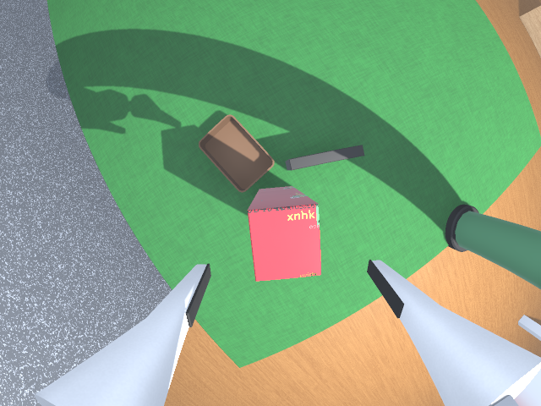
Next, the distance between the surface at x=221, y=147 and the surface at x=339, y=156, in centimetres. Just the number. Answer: 17
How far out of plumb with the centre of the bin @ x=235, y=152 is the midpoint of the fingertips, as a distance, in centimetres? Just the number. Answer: 9
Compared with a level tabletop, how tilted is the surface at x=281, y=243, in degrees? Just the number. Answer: 0
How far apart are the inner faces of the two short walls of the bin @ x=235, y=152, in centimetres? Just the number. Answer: 9
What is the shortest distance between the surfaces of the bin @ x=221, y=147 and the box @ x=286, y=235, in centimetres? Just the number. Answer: 1
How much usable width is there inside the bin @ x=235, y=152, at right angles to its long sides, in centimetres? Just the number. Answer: 6
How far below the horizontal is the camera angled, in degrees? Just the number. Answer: 83
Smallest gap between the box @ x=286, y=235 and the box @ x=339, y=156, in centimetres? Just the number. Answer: 2
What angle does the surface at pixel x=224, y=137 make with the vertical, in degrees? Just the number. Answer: 90
